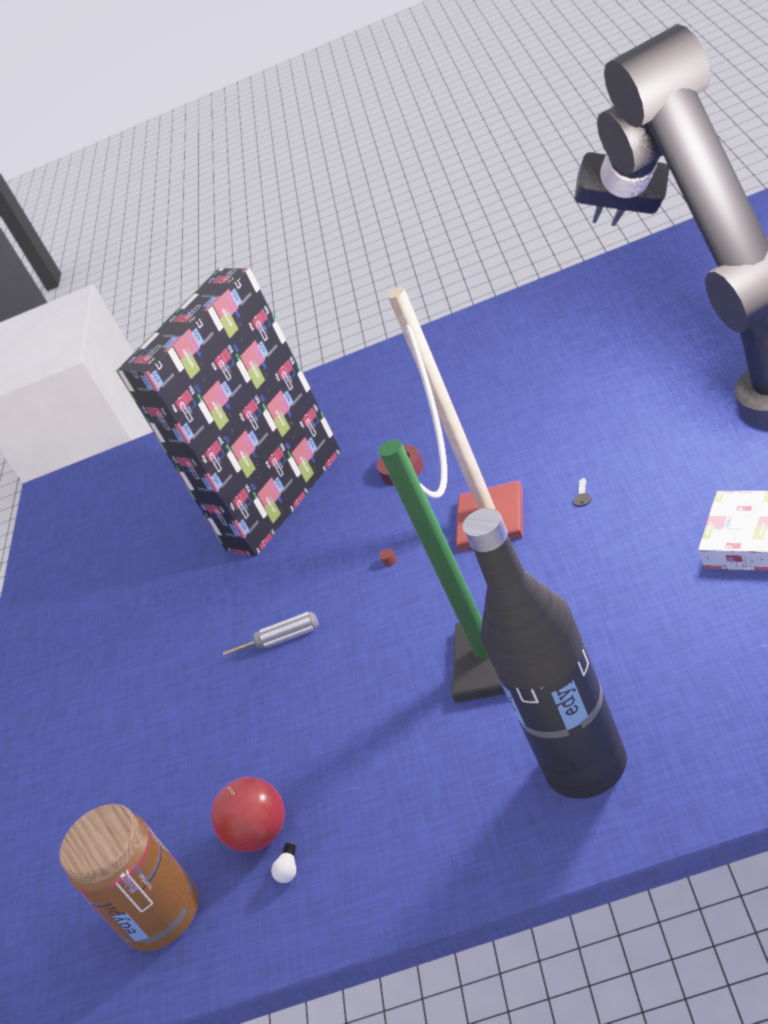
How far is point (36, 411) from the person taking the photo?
2201mm

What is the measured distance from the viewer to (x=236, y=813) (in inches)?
45.06

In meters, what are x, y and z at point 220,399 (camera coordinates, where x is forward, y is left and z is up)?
(1.446, 0.189, 0.130)

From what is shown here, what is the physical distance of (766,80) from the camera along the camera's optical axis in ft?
11.633

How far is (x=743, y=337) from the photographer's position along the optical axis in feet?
4.314

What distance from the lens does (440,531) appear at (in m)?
1.143

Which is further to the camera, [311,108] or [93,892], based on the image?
[311,108]

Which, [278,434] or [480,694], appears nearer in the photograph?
[480,694]

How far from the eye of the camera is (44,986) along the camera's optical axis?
1.154 m

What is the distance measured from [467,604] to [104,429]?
4.000 feet

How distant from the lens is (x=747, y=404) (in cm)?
135.1

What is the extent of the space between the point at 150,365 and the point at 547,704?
61.1 centimetres

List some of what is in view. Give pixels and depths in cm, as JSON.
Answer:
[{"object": "box", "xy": [232, 409], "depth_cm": 146.3}, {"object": "bottle", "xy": [544, 668], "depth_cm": 98.8}]

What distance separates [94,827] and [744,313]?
0.795 metres

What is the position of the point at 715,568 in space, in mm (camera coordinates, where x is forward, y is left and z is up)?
(1234, -327, -56)

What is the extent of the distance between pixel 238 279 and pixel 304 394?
180 millimetres

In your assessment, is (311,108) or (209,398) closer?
(209,398)

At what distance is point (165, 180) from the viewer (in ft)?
15.457
